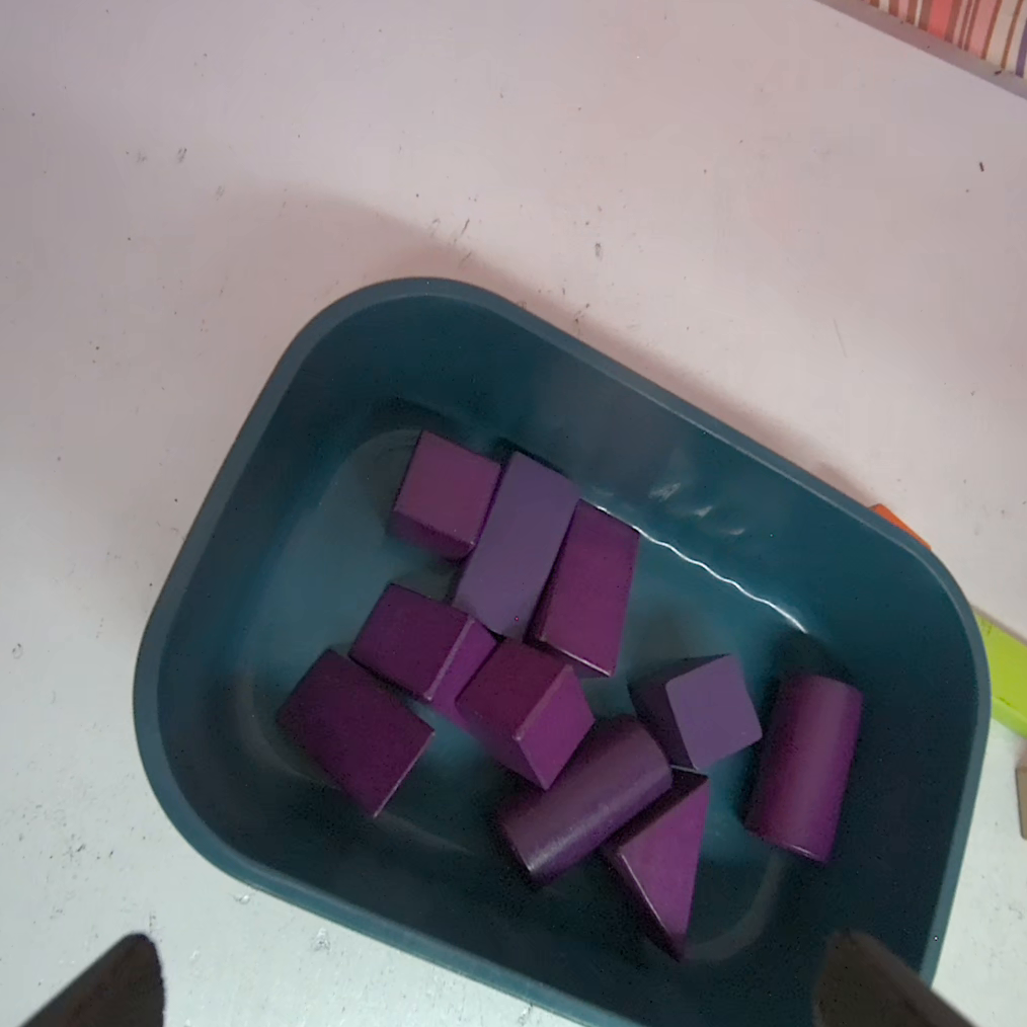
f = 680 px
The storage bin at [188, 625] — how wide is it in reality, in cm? 16 cm.
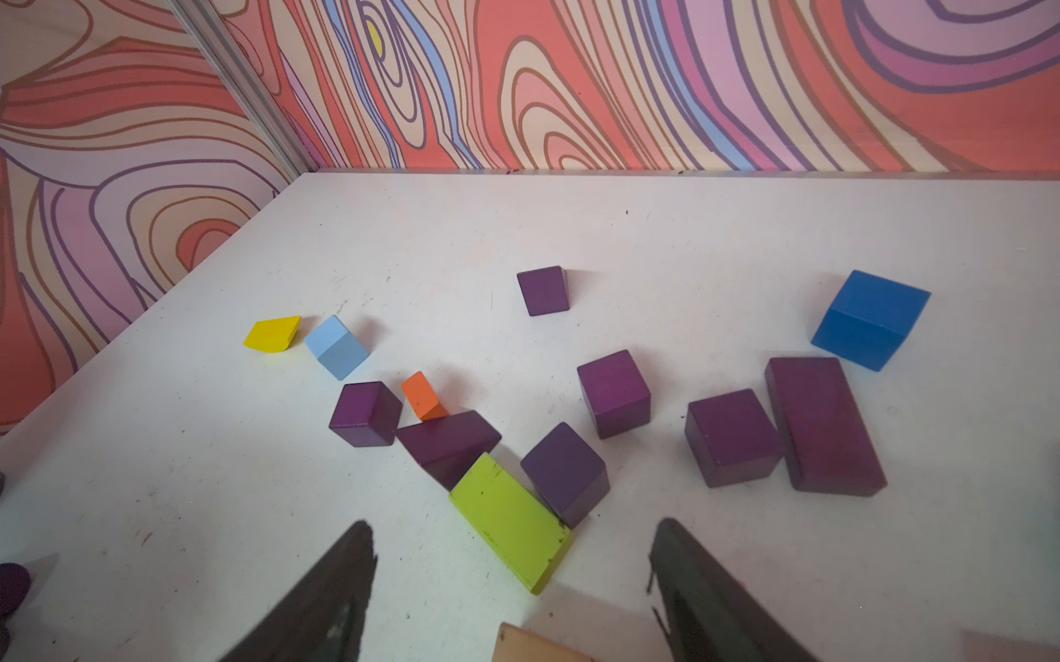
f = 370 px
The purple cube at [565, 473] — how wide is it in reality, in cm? 4 cm.
